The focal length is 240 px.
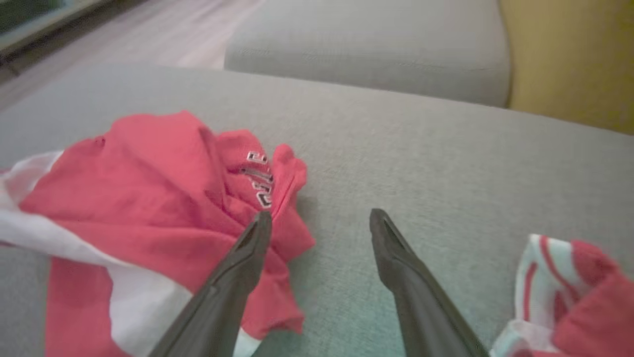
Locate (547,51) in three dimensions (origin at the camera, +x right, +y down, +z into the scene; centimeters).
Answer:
(33.2, -21.2, 33.3)

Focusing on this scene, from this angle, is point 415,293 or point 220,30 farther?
point 220,30

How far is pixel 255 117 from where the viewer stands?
26.1 centimetres

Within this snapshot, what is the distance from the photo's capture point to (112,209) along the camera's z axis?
0.123 metres

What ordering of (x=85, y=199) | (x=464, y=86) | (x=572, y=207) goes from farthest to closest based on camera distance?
1. (x=464, y=86)
2. (x=572, y=207)
3. (x=85, y=199)

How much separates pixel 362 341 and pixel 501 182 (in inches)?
6.25

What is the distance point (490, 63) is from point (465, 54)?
0.140 ft

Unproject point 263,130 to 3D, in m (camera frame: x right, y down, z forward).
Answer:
(-0.054, -0.068, 0.244)

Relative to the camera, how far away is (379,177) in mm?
195

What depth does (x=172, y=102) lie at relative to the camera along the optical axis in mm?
294

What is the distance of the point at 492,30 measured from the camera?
428mm

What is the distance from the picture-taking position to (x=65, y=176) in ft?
0.507

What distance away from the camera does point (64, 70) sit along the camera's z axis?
1289 millimetres

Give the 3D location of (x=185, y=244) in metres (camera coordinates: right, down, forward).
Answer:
(-0.059, 0.021, 0.109)

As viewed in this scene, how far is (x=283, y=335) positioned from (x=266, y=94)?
256 millimetres

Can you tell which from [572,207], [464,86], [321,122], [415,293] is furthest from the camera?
[464,86]

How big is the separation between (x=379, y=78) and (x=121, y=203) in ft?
1.366

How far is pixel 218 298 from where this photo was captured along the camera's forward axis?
0.066 metres

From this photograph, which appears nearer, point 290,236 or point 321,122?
point 290,236

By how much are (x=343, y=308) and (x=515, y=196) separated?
153 millimetres

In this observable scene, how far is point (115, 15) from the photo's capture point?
71.09 inches

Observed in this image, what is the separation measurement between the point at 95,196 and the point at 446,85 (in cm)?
46.2

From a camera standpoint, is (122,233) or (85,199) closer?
(122,233)
